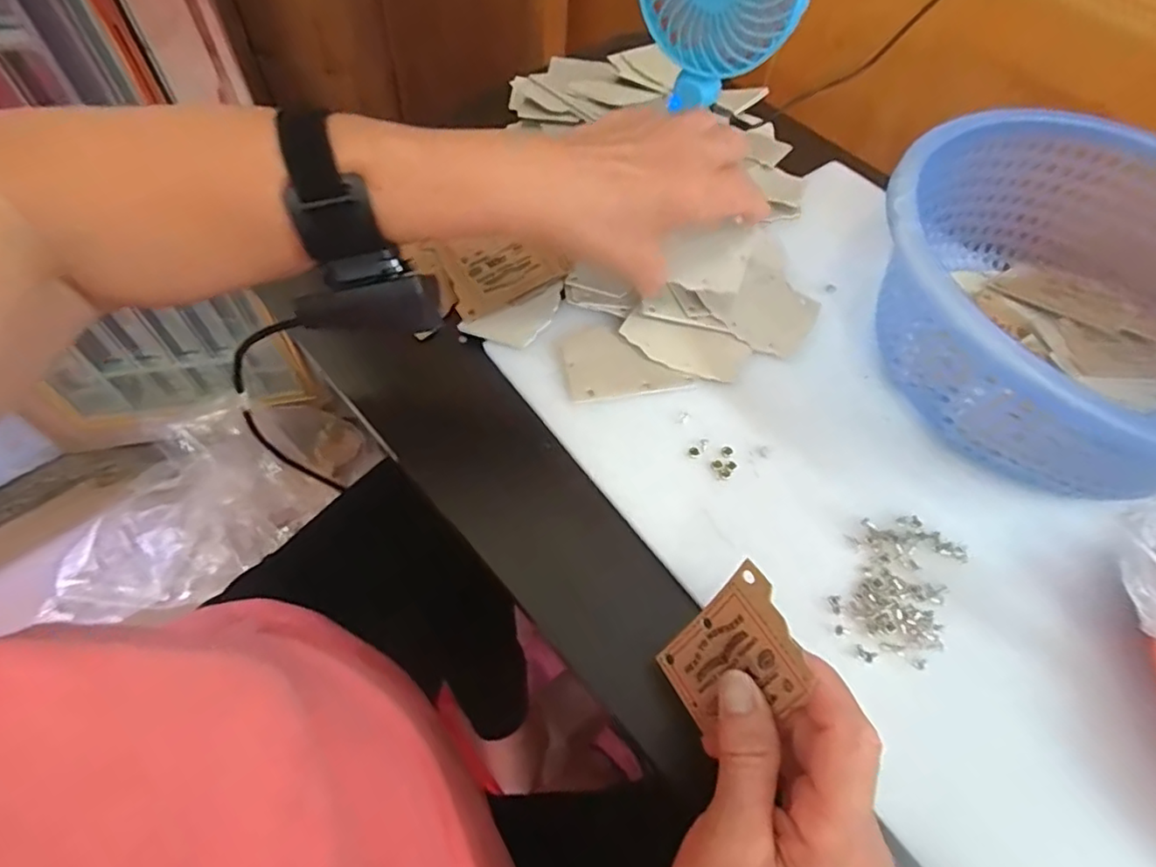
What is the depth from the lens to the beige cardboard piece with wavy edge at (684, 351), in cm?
41.0
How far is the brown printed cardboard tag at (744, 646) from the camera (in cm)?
27.3
